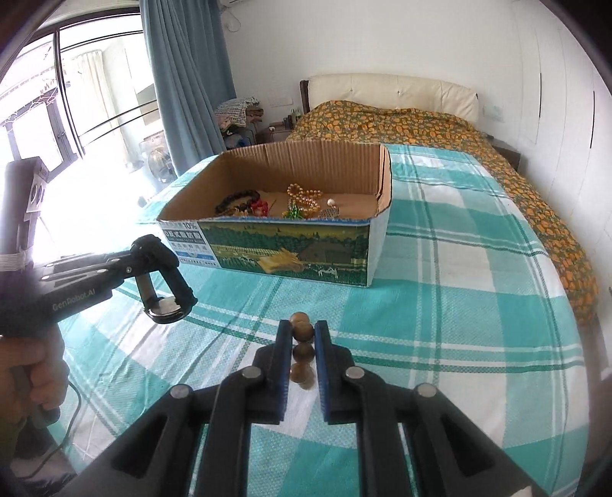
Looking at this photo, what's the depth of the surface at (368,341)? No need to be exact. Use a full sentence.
The distance between the lens and the surface at (368,341) is 20 cm.

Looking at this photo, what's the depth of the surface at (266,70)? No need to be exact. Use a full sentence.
The distance between the lens and the surface at (266,70) is 184 cm.

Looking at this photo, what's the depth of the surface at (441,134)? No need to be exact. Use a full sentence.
The distance between the lens and the surface at (441,134) is 145 cm.

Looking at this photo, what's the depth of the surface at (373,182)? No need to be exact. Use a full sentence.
The distance between the lens and the surface at (373,182) is 35 cm.

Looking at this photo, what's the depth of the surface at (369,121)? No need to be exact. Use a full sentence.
The distance between the lens and the surface at (369,121) is 163 cm.

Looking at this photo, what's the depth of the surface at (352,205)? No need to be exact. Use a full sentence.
The distance between the lens and the surface at (352,205) is 35 cm.

